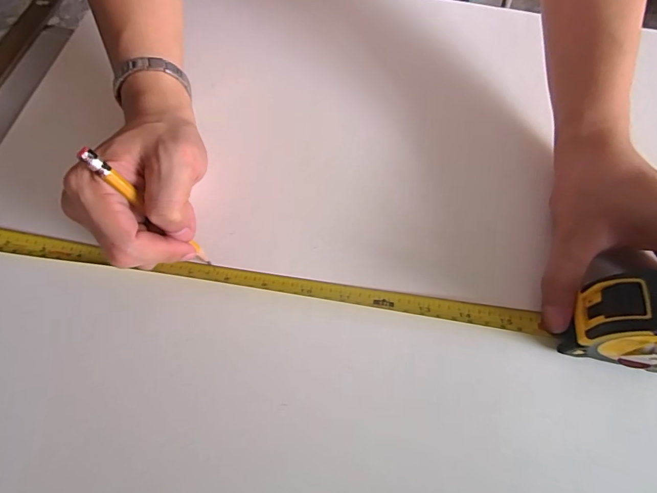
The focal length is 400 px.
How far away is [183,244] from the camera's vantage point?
237 millimetres

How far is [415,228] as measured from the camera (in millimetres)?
288

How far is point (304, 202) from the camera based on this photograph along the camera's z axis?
0.290 m

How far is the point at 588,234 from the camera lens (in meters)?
0.237

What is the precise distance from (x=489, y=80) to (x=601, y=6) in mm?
104

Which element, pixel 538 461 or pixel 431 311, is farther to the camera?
pixel 538 461

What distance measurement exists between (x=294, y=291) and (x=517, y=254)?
0.501 ft

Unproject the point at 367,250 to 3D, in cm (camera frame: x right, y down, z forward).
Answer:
(2.7, 0.3, 27.7)

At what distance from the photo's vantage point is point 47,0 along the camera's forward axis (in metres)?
0.382

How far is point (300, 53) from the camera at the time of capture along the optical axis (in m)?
0.350

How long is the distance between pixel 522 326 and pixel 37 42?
1.527 ft

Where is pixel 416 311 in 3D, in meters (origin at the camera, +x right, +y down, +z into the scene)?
(0.056, 0.041, 0.251)

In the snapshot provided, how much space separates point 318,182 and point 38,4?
1.100 feet

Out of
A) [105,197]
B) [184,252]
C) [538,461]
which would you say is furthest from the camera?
[538,461]

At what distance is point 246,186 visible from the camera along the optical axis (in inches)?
11.63

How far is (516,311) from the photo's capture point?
254 millimetres

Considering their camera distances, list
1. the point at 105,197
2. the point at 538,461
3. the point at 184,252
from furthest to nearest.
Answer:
the point at 538,461
the point at 184,252
the point at 105,197

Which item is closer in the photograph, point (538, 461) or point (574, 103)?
point (574, 103)

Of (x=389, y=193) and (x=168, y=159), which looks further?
(x=389, y=193)

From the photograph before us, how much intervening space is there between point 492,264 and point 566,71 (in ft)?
0.452

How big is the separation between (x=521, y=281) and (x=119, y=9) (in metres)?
0.317

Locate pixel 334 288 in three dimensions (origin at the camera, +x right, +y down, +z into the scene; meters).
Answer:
(0.004, 0.027, 0.262)

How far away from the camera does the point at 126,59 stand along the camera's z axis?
26.1 centimetres
